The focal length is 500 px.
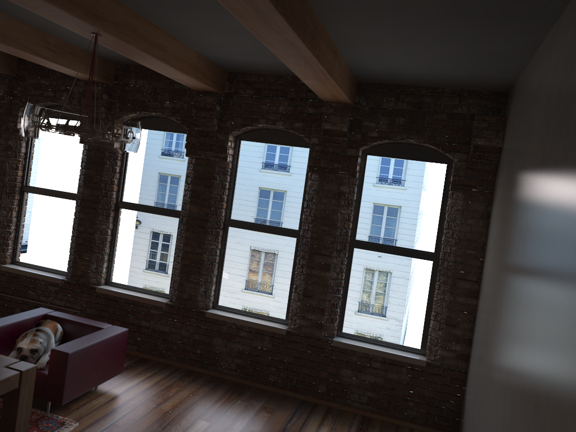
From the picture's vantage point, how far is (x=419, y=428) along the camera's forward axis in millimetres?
4934

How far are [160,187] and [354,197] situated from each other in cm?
239

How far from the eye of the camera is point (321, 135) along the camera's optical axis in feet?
16.9

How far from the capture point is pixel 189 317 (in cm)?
569

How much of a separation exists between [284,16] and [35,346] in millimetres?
3526

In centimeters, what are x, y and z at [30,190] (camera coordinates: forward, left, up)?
(654, 339, 3)

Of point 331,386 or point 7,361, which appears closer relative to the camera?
point 7,361

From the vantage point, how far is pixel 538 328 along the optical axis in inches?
90.4

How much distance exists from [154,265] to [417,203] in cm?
316

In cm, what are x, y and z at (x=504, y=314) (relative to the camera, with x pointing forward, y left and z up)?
(325, -141, -79)

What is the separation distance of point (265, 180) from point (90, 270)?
2449mm

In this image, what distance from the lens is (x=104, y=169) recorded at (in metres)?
6.05

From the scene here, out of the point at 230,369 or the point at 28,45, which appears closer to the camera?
the point at 28,45

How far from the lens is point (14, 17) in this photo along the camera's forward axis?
4.49 metres

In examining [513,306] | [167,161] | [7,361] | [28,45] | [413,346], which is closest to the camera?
[513,306]

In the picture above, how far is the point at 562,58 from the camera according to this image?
2.60m

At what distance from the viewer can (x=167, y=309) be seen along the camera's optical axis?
5.77m

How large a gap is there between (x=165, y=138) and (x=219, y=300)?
80.4 inches

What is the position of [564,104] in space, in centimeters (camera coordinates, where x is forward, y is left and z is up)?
(242, -134, 43)

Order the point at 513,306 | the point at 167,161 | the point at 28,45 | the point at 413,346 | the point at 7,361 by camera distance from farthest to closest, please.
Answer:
1. the point at 167,161
2. the point at 413,346
3. the point at 28,45
4. the point at 7,361
5. the point at 513,306

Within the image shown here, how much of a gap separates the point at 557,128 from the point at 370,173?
9.46 ft

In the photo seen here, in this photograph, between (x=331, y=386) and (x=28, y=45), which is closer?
(x=28, y=45)

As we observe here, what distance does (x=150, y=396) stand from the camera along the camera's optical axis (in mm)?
4867
